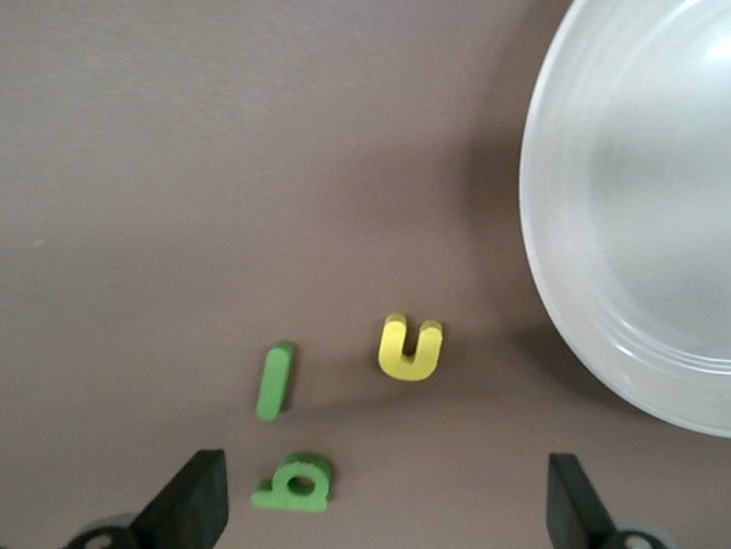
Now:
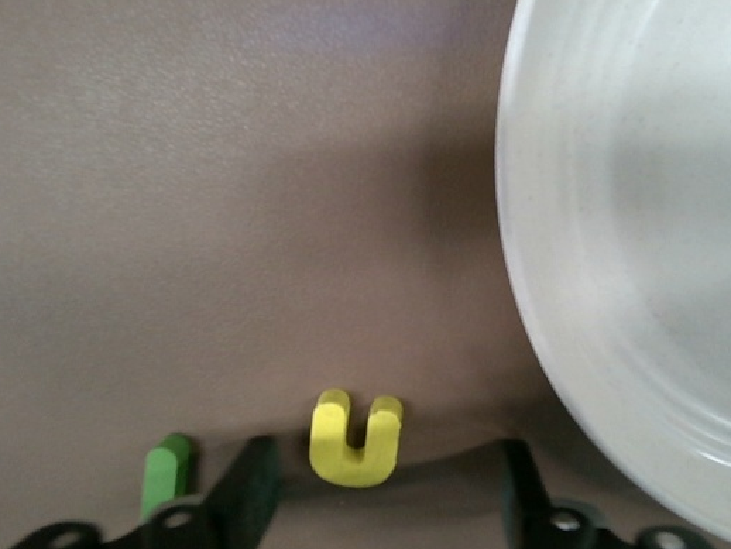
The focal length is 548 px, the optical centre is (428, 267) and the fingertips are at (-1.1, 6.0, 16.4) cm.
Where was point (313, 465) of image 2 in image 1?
[381, 364]
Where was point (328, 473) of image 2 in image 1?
[390, 370]
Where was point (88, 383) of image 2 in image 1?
[226, 303]
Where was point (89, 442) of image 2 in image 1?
[225, 344]
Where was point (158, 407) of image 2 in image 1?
[274, 321]
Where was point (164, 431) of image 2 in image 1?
[277, 338]
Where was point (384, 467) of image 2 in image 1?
[429, 367]
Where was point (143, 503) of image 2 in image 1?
[262, 387]
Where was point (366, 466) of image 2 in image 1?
[416, 366]
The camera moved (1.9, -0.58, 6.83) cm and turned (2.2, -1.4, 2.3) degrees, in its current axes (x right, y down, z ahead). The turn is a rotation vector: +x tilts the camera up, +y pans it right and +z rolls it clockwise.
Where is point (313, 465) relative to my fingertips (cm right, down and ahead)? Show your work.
Same point in image 1: (381, 364)
Lens distortion: small
Corrected for the turn = (381, 364) rotated by (-2.2, 1.4, -2.3) degrees = (399, 387)
Disparity in x = 399 - 313 = 86 px
Pixels from centre = 399 - 428 = -29 px
Depth = (focal length × move right - pixels from centre × move ahead) / disparity = (548 × 1.9 - (-29) × 6.83) / 86 = (1041.2 - (-198.07)) / 86 = 1239.27 / 86 = 14.4 cm
Right of the camera = (x - centre x) × depth / focal length = (313 - 428) × 14.4 / 548 = -3.0 cm
Down from the camera = (y - centre y) × depth / focal length = (465 - 267) × 14.4 / 548 = 5.2 cm
Offset = (right, down, depth) - fingertips = (-3.0, 5.2, 14.4) - (-1.1, 6.0, 16.4) = (-1.9, -0.8, -2.0) cm
Would closing now pinch that exact spot? yes
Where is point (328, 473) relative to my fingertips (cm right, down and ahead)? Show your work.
Same point in image 1: (390, 370)
Lens distortion: small
Corrected for the turn = (390, 370) rotated by (-2.2, 1.4, -2.3) degrees = (408, 393)
Disparity in x = 408 - 328 = 80 px
Pixels from centre = 408 - 428 = -20 px
Depth = (focal length × move right - pixels from centre × move ahead) / disparity = (548 × 1.9 - (-20) × 6.83) / 80 = (1041.2 - (-136.6)) / 80 = 1177.8 / 80 = 14.7 cm
Right of the camera = (x - centre x) × depth / focal length = (328 - 428) × 14.7 / 548 = -2.7 cm
Down from the camera = (y - centre y) × depth / focal length = (473 - 267) × 14.7 / 548 = 5.5 cm
Offset = (right, down, depth) - fingertips = (-2.7, 5.5, 14.7) - (-1.1, 6.0, 16.4) = (-1.6, -0.5, -1.7) cm
Would closing now pinch that exact spot? yes
